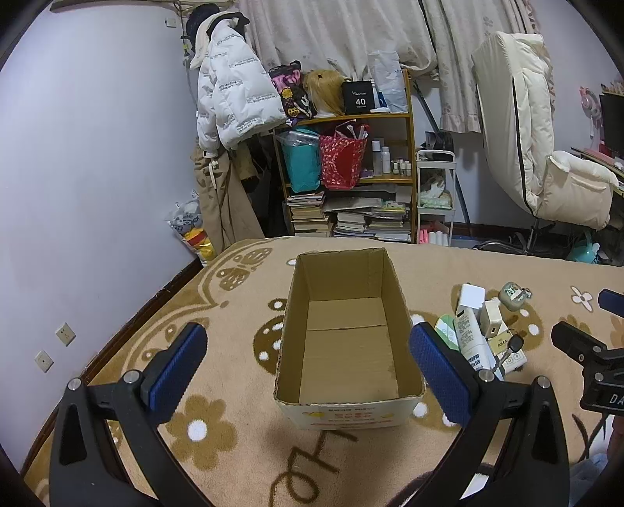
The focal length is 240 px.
Input: Work out how far point column 336, row 179 is from the camera's viewpoint.
Output: 1.060 meters
Input: dist point column 254, row 118 to point column 383, row 184?
Output: 0.700 meters
Input: Ranking point column 256, row 197 and point column 240, row 316 by distance from the camera, which comes out farther?
Output: Point column 256, row 197
Input: What's the straight distance from point column 240, row 316 over to point column 164, row 113?
Output: 1.297 meters
Input: Is point column 207, row 82 nearer than 0.5 meters to the camera or not? (yes/no)
Output: No
Input: What's the range from the camera to point column 164, row 113?
Output: 1.021 meters
Input: what is distance between point column 336, row 179 and point column 256, row 197
Output: 0.533 meters
